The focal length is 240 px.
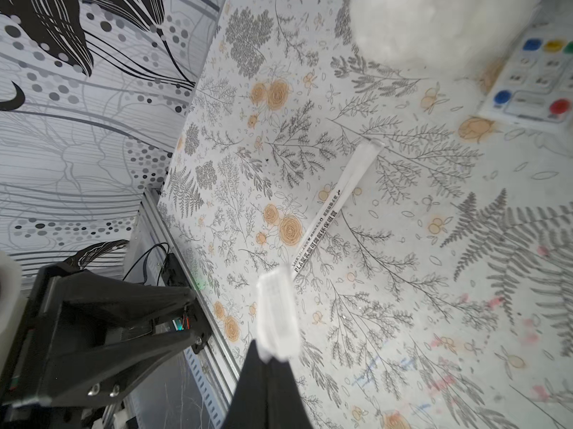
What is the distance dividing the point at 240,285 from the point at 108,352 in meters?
0.26

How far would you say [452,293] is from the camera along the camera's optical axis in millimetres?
223

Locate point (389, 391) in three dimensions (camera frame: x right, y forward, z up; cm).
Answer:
(10.2, 25.3, -16.6)

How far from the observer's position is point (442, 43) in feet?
0.58

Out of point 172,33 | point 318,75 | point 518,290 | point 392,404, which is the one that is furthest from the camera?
point 172,33

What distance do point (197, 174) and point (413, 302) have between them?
40.7cm

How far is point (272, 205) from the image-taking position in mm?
349

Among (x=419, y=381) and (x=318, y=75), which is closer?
(x=419, y=381)

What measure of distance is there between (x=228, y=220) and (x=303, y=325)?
0.653ft

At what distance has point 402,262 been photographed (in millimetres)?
247

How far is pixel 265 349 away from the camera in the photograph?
0.265ft

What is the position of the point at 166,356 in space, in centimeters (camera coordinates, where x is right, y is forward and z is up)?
(-8.6, 16.5, -9.5)

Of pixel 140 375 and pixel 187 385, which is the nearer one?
pixel 140 375

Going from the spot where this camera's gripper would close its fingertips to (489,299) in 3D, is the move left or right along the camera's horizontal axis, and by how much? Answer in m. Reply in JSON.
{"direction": "right", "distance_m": 0.170}

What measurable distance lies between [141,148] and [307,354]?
21.84 inches

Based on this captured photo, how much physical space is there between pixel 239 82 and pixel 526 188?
372mm

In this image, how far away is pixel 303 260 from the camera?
0.31 m

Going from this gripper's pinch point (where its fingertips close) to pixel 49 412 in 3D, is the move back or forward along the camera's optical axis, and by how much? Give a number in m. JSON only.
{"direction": "forward", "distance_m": 0.036}

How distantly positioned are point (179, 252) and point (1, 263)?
428mm

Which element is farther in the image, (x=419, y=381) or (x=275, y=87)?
(x=275, y=87)

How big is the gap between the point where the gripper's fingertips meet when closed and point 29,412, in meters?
0.15

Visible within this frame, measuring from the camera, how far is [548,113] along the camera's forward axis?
17.9 centimetres

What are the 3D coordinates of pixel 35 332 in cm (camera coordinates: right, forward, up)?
(-15.6, 13.6, -6.9)

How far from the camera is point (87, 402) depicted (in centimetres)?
13.9

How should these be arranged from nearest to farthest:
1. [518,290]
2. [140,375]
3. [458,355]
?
[140,375]
[518,290]
[458,355]

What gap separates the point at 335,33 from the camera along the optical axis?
0.954 feet

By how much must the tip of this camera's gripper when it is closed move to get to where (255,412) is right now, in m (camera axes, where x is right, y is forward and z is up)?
(0.000, -0.035, 0.004)
